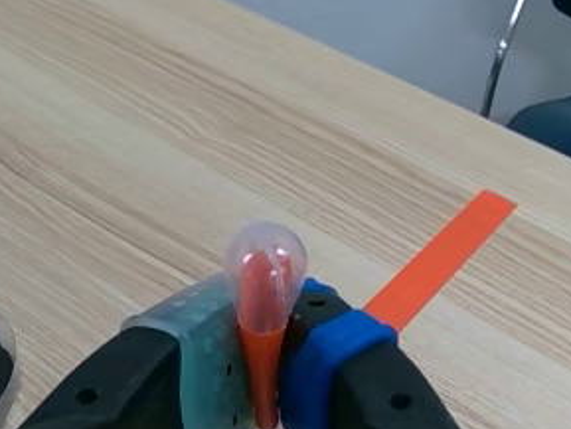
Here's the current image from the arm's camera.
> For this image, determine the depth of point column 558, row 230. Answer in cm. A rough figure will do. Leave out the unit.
39
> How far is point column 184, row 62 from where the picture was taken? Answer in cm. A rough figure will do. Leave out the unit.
48
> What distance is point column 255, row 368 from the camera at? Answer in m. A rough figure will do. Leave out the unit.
0.11
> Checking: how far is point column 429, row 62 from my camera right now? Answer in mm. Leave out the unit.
1148
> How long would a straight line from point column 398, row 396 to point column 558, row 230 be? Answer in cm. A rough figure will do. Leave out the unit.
32
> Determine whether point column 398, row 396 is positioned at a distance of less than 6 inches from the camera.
yes
